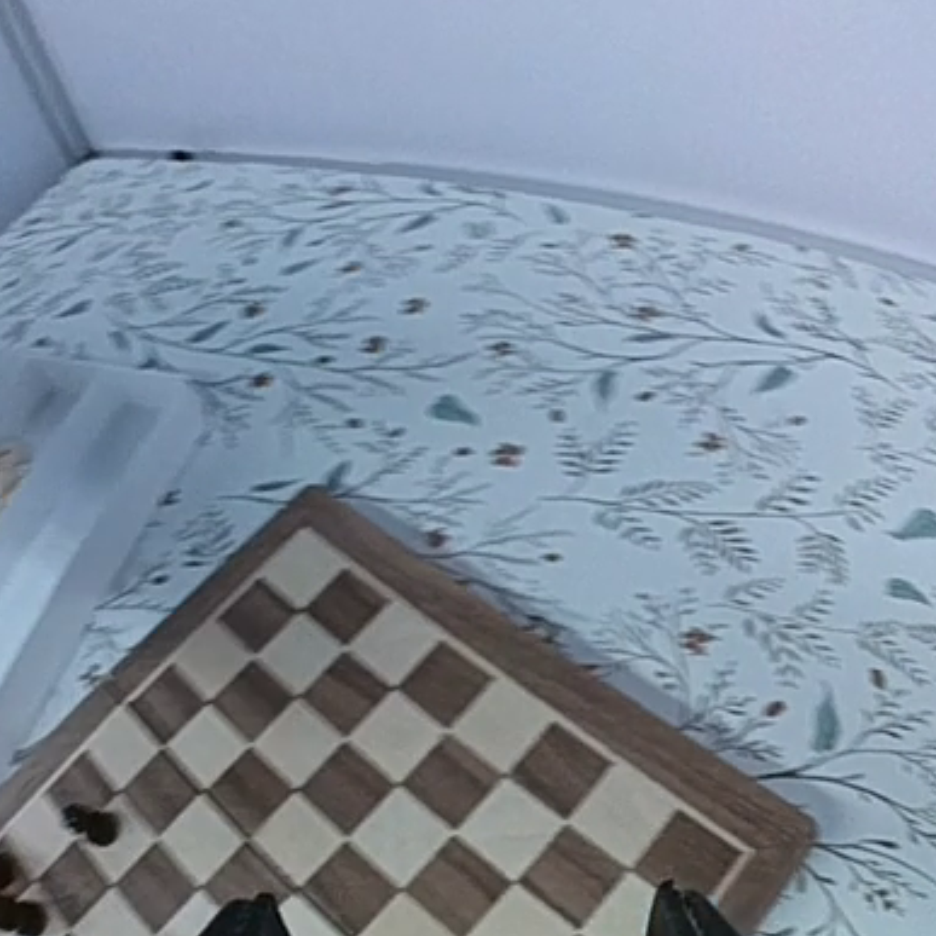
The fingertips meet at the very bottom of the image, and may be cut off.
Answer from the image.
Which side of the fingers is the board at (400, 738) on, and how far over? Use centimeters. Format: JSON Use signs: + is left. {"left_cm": 2.1}
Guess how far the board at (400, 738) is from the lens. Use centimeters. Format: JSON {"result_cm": 32.5}
